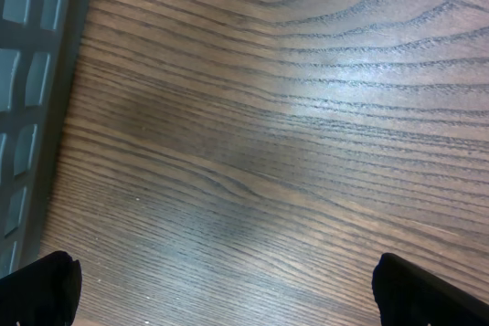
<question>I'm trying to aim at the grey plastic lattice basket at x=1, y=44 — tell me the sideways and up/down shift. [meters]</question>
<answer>0.077 left, then 0.065 up</answer>
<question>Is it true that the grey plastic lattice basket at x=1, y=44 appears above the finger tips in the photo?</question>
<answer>yes</answer>
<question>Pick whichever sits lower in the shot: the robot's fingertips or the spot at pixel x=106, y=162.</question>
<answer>the robot's fingertips</answer>
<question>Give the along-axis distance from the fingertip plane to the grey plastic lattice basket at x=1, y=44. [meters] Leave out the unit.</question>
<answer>0.044</answer>
